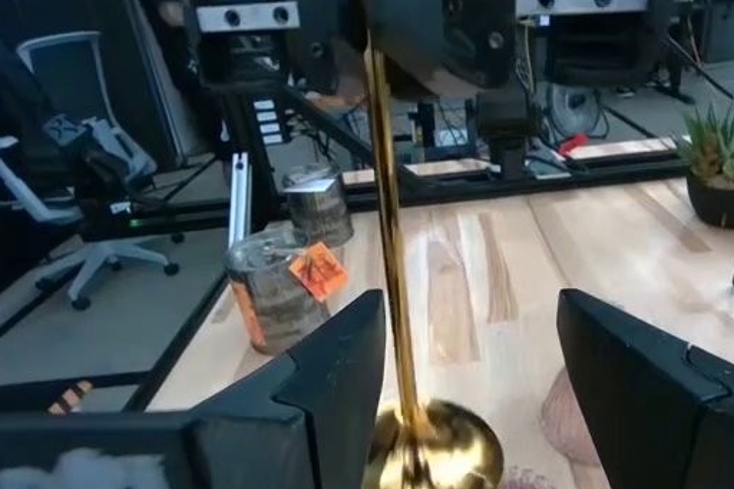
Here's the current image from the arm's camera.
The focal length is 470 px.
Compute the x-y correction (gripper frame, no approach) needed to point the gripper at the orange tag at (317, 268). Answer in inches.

4.5 left, 4.5 down

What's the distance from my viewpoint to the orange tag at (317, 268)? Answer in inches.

15.9

